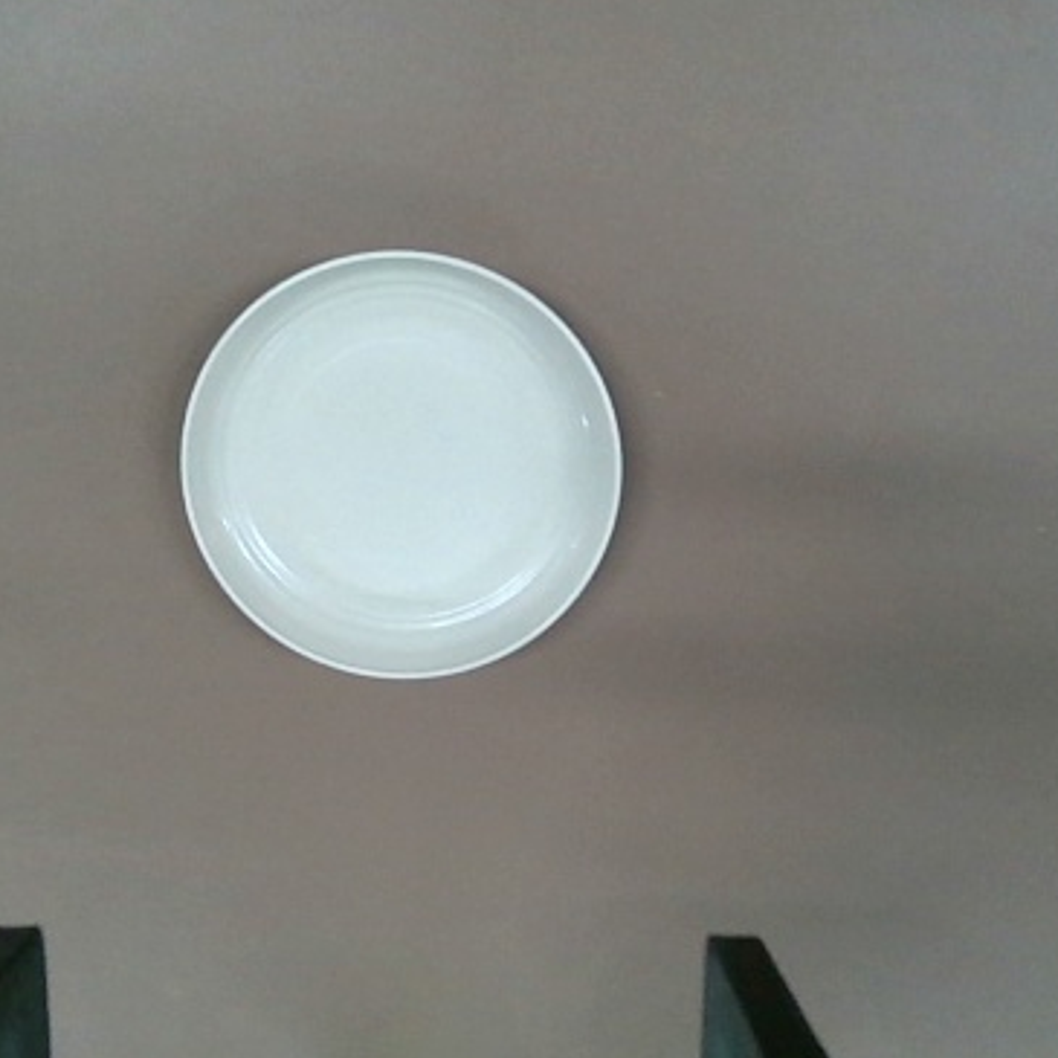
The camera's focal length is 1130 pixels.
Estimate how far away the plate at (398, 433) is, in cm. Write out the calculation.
Real span ≈ 19.7 cm
Edges: (184, 465), (618, 465)
Span in pixels = 618 - 184 = 434 px
Distance = focal length · real span / span in pixels = 1130 · 19.7 / 434 = 51.3 cm
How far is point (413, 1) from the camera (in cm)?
46.7
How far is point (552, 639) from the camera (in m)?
0.56
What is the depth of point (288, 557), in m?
0.54
